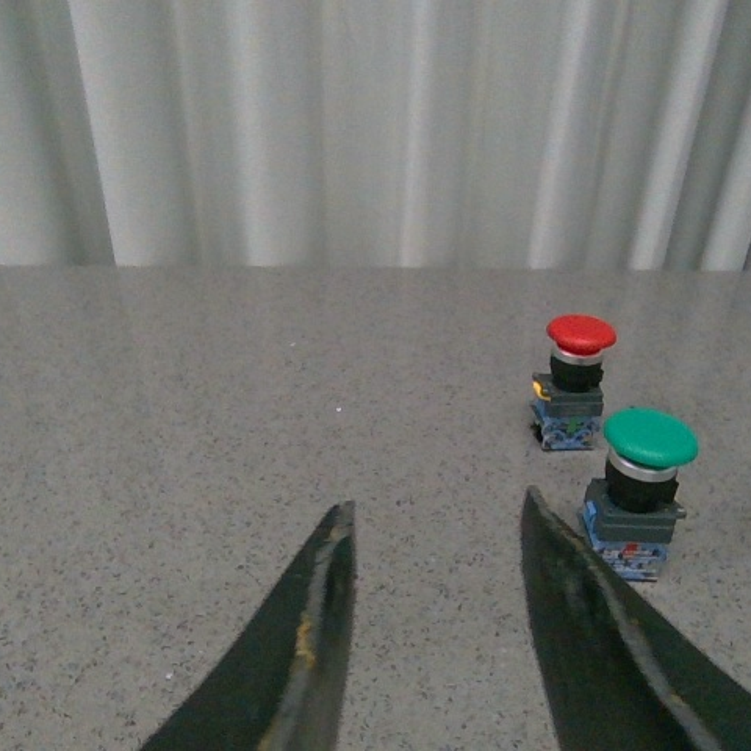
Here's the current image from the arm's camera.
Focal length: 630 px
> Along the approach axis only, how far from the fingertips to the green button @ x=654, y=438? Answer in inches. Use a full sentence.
Depth-wise, along the approach, the green button @ x=654, y=438 lies in front of the fingers by 5.0 inches.
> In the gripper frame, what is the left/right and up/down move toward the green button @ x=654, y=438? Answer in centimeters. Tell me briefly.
It's 10.4 centimeters to the right and 7.7 centimeters down.
